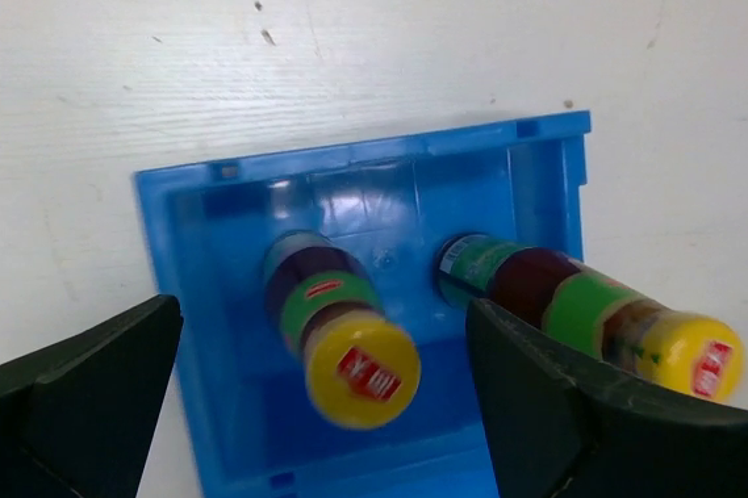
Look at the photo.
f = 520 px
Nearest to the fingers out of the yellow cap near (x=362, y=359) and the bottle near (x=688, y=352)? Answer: yellow cap
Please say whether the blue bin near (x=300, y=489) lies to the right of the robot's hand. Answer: no
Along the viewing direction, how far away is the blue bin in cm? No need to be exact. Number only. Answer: 24
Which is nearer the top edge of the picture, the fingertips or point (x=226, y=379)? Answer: the fingertips
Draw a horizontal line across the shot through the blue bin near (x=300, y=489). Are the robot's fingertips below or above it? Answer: above
